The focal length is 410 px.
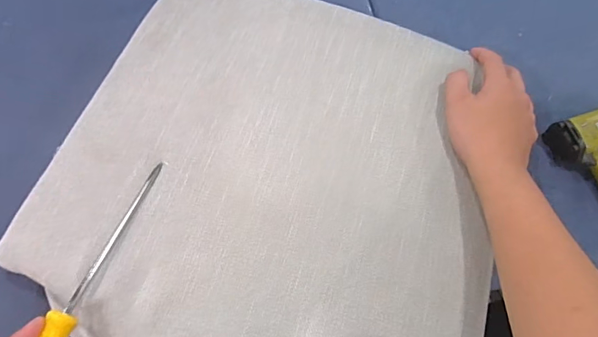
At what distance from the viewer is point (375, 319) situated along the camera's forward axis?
364 millimetres

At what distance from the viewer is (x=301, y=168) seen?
1.343 ft

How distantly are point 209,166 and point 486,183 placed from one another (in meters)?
0.266

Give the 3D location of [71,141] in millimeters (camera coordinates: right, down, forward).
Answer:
(-226, -28, 429)

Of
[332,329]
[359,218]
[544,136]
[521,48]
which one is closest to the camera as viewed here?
[332,329]

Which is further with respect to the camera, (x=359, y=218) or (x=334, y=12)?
(x=334, y=12)

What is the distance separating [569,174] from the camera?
48.6 cm

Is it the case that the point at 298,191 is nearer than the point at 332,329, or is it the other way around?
the point at 332,329

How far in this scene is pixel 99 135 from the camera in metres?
0.425

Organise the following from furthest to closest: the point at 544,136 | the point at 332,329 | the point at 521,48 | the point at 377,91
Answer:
1. the point at 521,48
2. the point at 544,136
3. the point at 377,91
4. the point at 332,329

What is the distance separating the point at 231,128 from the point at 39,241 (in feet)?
0.646

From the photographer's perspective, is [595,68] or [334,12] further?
[595,68]

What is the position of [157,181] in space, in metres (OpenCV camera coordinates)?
(-0.134, 0.012, 0.406)

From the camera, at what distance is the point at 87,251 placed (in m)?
0.382

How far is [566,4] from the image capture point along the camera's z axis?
581 mm

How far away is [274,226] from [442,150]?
0.195 metres

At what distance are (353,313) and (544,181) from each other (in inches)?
12.32

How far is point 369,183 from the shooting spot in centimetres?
40.7

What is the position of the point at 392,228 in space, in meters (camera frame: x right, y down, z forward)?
(0.091, 0.058, 0.394)

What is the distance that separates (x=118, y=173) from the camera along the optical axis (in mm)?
407

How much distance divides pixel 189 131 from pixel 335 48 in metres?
0.188

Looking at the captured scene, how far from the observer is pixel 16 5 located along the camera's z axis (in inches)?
22.18

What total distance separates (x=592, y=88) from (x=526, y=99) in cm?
19.7
